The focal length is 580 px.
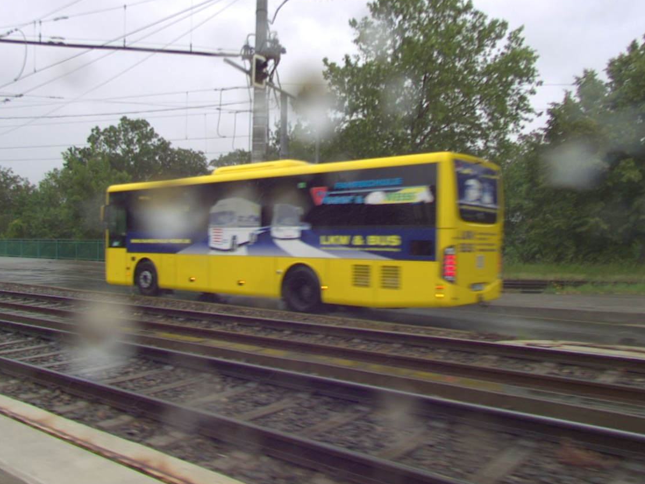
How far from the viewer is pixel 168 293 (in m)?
14.6

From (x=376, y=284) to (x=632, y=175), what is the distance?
21.9 metres

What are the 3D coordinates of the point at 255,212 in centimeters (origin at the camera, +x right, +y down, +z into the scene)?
(-149, -63, 1277)

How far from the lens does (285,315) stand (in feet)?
37.2

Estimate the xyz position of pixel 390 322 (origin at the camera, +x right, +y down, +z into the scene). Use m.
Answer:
(1.27, 1.49, 11.23)

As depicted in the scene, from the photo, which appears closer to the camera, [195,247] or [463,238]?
[463,238]

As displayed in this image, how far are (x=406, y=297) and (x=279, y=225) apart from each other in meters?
3.25

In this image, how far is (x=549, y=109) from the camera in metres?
31.3

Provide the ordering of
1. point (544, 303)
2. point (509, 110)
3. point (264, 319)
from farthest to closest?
point (509, 110), point (264, 319), point (544, 303)

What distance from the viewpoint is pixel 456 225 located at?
10.2m

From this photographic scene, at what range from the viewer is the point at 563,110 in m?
31.5

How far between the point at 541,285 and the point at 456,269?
5.40 feet

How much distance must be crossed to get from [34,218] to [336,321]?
52622mm

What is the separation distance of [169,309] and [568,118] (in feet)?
84.1

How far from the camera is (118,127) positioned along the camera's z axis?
60.5 meters

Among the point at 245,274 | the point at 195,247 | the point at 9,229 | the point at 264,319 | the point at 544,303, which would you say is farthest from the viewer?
the point at 9,229

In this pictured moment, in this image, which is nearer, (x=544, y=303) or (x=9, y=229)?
(x=544, y=303)

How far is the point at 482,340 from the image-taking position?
885 cm

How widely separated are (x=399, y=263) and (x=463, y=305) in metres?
1.34

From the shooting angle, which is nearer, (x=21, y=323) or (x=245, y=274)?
(x=21, y=323)

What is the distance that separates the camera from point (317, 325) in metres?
10.3

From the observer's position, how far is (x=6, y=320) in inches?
415

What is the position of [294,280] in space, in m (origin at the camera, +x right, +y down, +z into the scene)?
(-0.60, 0.79, 12.12)
